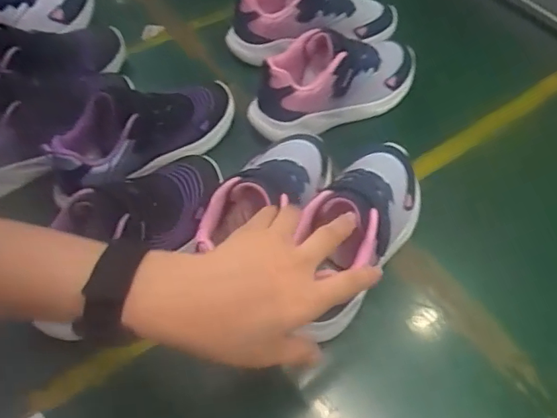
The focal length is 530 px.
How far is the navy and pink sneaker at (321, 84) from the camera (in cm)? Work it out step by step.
Edges: (247, 108), (415, 56)
Actual size across the line of sight ≈ 19.4 cm
Size in the image = √((415 − 247)² + (108 − 56)²) = 176 px
Depth = focal length × actual size / size in the image = 530 × 19.4 / 176 = 58.4 cm
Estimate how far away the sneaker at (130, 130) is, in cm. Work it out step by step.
Edges: (49, 149), (235, 104)
Actual size across the line of sight ≈ 18.9 cm
Size in the image = √((235 − 49)² + (149 − 104)²) = 191 px
Depth = focal length × actual size / size in the image = 530 × 18.9 / 191 = 52.4 cm
